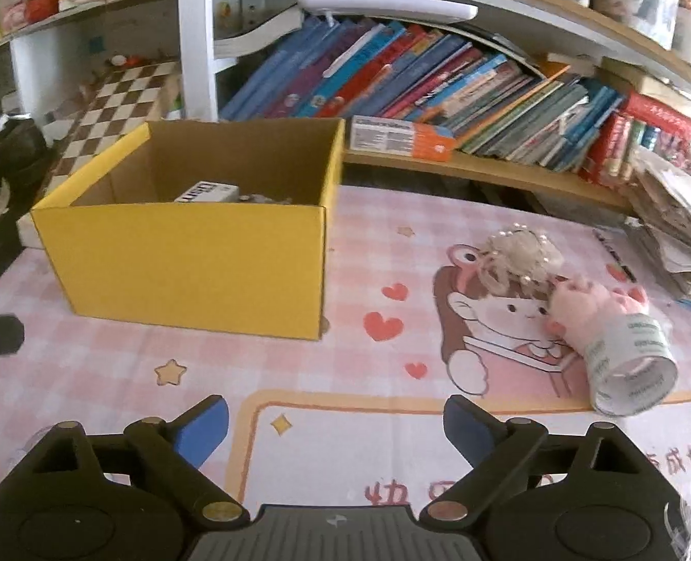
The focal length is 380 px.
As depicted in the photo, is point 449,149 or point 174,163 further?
point 449,149

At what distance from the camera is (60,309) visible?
30.4 cm

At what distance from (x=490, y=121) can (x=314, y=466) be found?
1.760ft

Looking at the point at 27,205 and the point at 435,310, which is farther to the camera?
the point at 27,205

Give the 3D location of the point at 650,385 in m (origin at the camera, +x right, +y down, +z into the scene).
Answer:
(0.269, 0.085, 0.247)

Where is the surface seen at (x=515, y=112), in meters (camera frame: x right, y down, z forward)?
(0.268, -0.268, 0.520)

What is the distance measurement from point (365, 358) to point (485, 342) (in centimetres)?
11.0

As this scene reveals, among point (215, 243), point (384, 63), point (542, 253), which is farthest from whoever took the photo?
point (384, 63)

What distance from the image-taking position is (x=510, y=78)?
0.501 metres

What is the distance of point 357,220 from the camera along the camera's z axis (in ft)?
1.483

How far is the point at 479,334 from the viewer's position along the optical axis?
1.065 ft

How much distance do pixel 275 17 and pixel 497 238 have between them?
15.75 inches

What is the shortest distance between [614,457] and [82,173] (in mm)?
400

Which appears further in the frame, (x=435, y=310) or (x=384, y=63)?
(x=384, y=63)

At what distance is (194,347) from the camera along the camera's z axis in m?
0.287

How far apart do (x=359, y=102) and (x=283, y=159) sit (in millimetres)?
196

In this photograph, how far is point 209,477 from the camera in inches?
8.20

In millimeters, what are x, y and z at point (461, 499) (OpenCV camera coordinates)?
(20, 37, 56)

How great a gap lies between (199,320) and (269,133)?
22.5 cm

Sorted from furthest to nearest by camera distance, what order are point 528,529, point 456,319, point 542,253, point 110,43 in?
point 110,43
point 542,253
point 456,319
point 528,529

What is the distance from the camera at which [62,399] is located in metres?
0.232

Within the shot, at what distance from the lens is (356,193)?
50.6 cm

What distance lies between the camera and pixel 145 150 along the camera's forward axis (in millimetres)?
396
